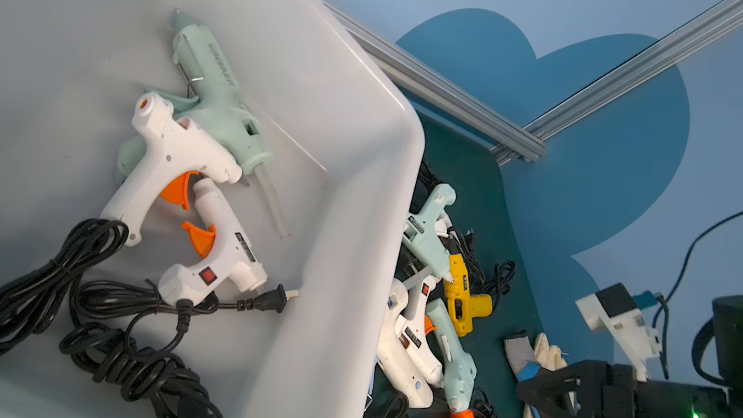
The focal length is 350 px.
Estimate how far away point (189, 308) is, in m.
0.230
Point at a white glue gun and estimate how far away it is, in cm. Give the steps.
Location: (183, 149)
Opposite edges: (102, 217), (200, 128)
Span in pixels = √((200 - 102)² + (217 - 128)²) = 132 px
Physical span ≈ 9.4 cm
Distance = focal length · physical span / span in pixels = 350 · 9.4 / 132 = 24.9 cm
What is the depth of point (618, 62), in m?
0.615
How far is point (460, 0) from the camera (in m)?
0.476
